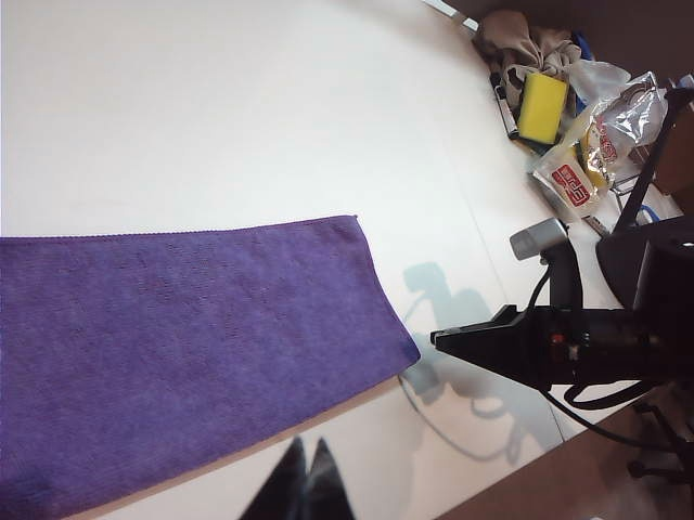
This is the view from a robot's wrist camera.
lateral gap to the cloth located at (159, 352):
left: 4.3in
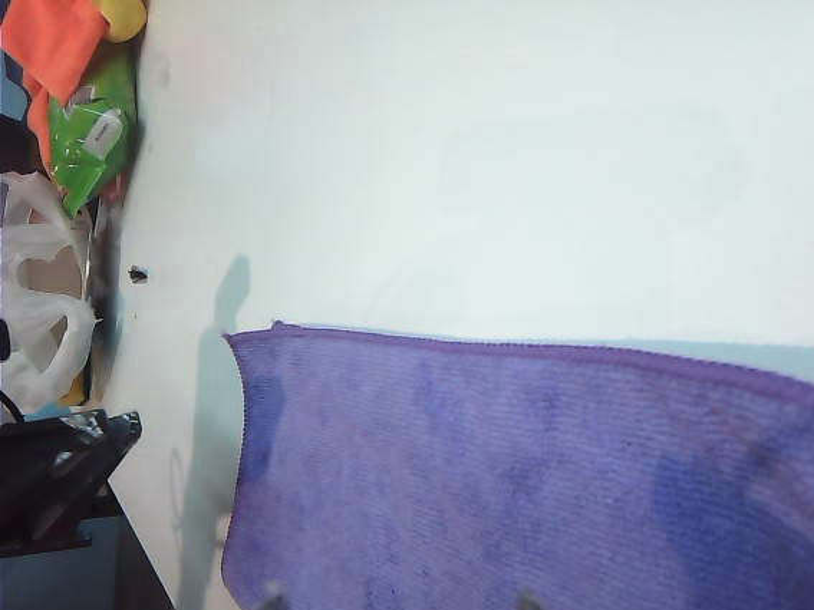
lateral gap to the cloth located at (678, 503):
right: 2.2in
